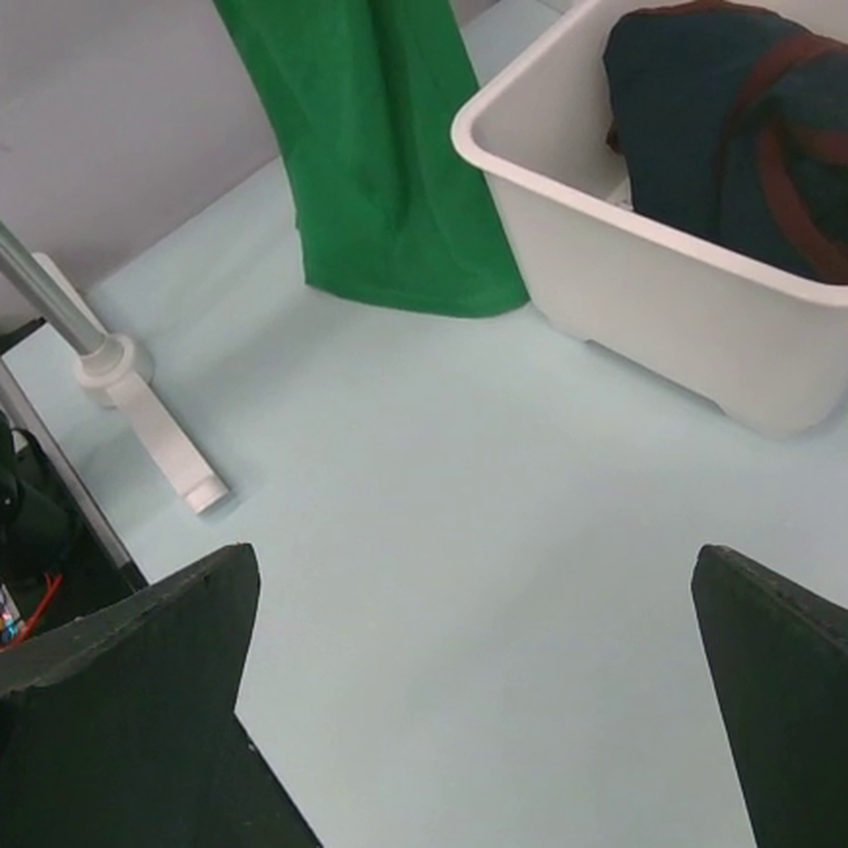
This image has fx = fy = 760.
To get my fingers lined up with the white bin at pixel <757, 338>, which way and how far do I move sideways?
0.149 metres to the right
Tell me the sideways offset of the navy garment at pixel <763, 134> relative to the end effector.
0.179 metres to the right
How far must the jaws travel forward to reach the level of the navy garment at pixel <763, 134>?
0.379 metres
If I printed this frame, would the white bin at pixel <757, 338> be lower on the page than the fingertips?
no
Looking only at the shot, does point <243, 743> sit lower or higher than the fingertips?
lower
